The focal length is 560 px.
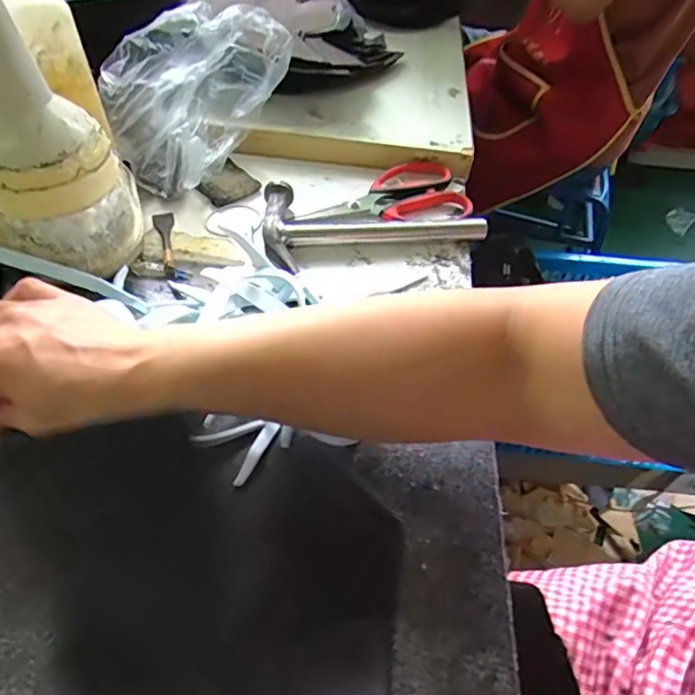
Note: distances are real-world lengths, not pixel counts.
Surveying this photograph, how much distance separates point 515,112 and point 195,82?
66.3 centimetres

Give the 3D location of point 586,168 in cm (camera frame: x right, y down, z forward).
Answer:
(44.5, -33.3, 103.9)

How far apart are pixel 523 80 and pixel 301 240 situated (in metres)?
0.652

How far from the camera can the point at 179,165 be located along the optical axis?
0.530 meters

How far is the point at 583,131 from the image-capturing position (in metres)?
0.970

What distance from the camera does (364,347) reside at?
0.999 ft

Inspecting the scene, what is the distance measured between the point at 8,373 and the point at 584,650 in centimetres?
40.6

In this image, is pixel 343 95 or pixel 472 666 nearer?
pixel 472 666

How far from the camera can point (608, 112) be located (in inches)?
37.43

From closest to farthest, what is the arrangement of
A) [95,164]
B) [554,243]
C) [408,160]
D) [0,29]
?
[0,29], [95,164], [408,160], [554,243]

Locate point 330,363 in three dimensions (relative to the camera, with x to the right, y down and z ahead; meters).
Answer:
(-0.010, 0.009, 0.312)

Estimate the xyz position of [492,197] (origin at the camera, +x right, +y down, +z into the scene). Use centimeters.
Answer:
(29.1, -30.2, 112.4)

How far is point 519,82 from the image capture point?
950 mm

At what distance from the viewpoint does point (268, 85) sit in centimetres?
54.3

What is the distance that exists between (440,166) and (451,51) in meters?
0.231

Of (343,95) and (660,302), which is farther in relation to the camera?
(343,95)

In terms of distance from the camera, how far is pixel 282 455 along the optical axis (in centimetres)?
36.7

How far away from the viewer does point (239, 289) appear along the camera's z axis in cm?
41.3

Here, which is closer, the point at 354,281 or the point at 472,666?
the point at 472,666

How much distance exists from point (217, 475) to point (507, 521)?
0.860 m

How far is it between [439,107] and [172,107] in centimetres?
29.5

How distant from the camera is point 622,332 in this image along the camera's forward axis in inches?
9.50

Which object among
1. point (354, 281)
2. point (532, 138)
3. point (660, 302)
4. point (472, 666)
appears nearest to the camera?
point (660, 302)
